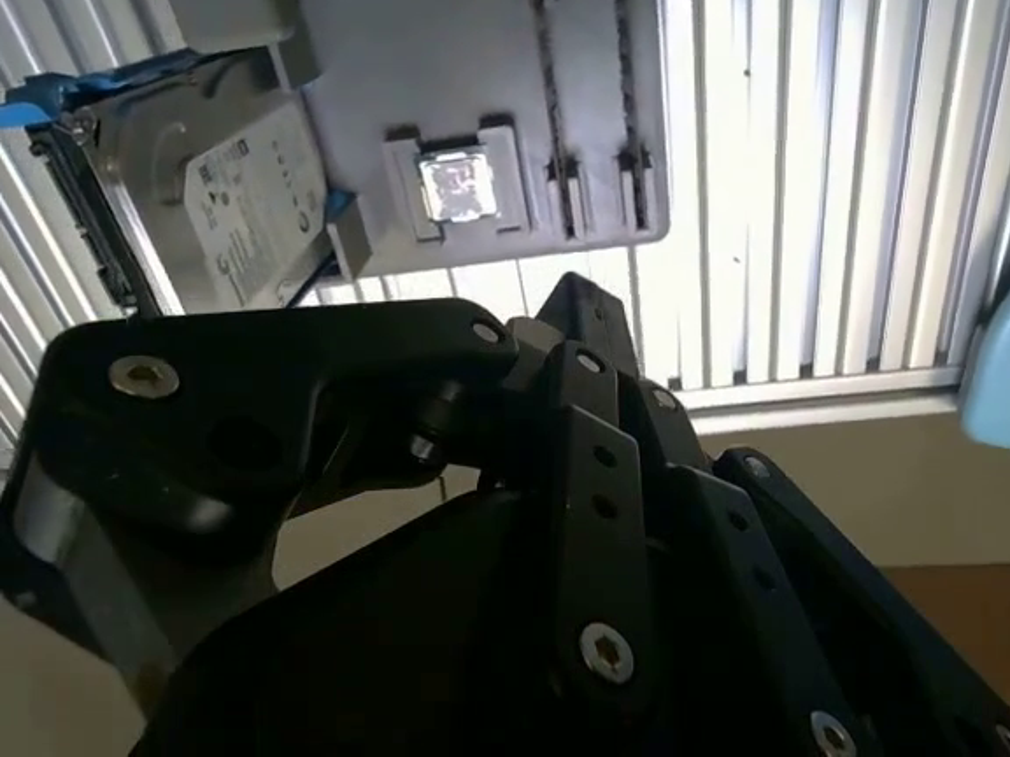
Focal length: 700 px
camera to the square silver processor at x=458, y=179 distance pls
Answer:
34.1 cm.
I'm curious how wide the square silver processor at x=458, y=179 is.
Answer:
3.5 cm.
